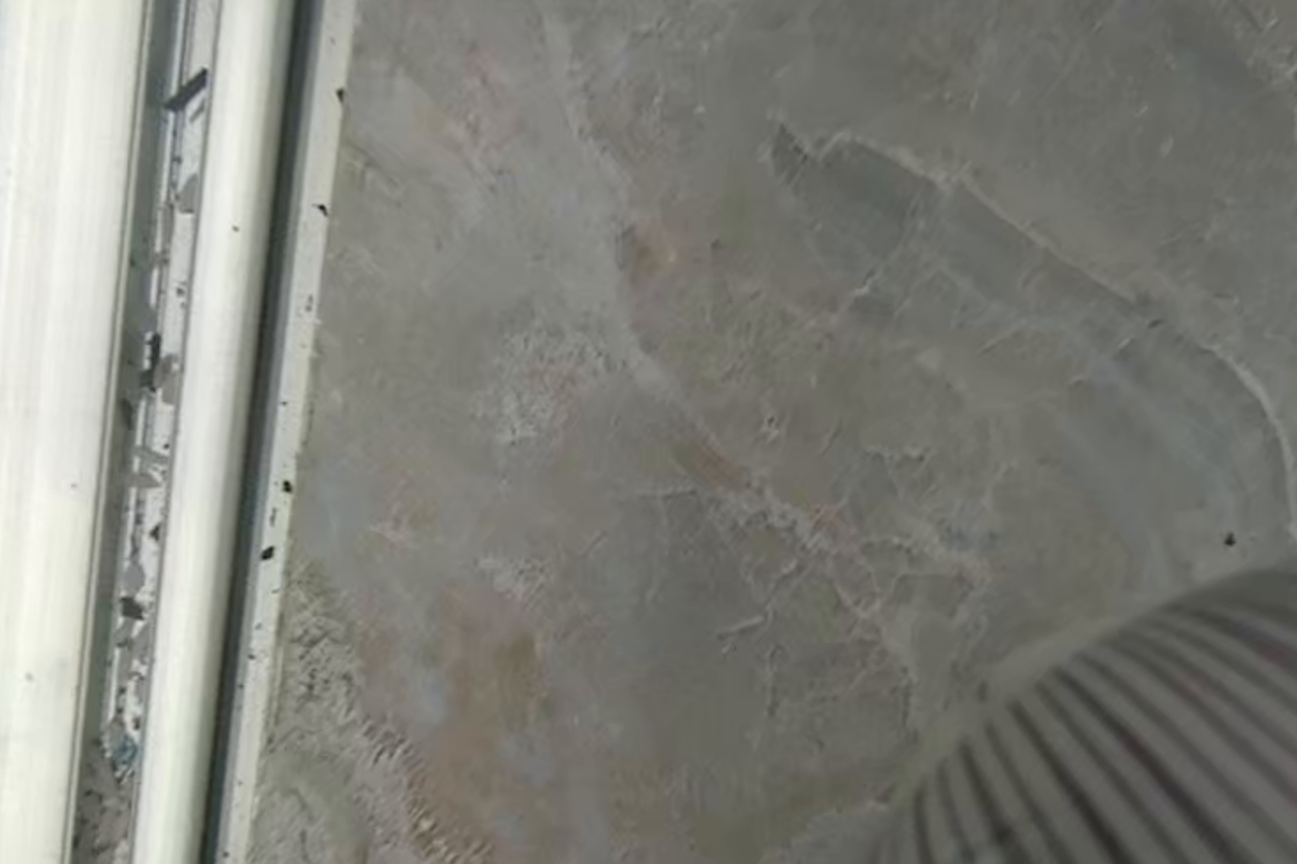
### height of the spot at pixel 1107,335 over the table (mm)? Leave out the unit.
0

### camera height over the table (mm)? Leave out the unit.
207

